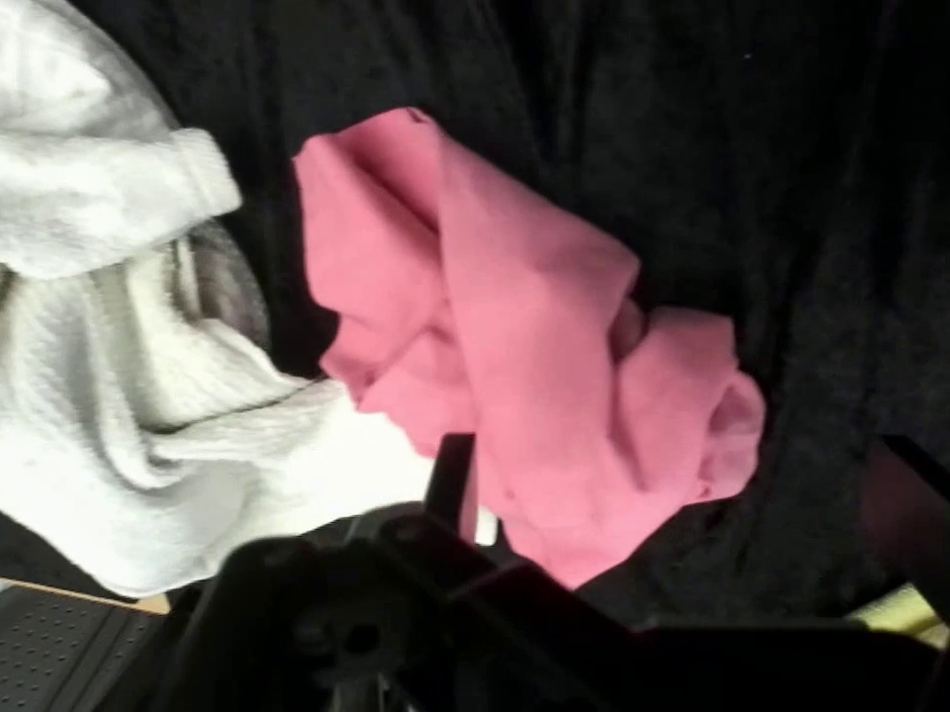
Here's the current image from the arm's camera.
**Measure the pink cloth at x=500, y=347 for me, longest side. Answer in a sentence.**
From one end to the other, the pink cloth at x=500, y=347 is roughly 19.5 cm.

**Along the viewing direction, how far away is the pink cloth at x=500, y=347? Answer in a sentence.**
The pink cloth at x=500, y=347 lies at roughly 24.5 cm from the camera.

**How far from the camera would you say the white cloth at x=100, y=411 is? Answer in a sentence.**
The image puts the white cloth at x=100, y=411 at a depth of 28.5 cm.

